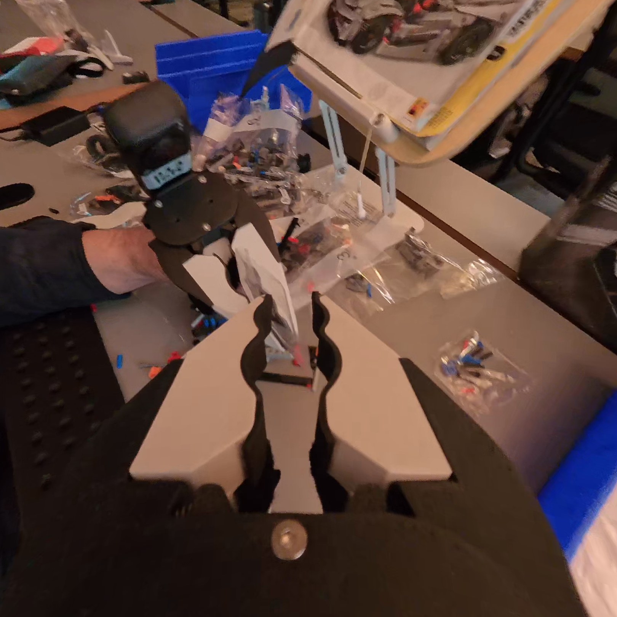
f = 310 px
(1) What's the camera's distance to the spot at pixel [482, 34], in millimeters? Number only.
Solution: 284
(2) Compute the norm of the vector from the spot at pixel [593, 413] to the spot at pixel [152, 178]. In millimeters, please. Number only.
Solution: 474
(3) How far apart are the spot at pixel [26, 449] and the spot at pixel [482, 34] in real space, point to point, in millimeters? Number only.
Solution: 539
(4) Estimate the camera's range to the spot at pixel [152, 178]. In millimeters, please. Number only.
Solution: 222
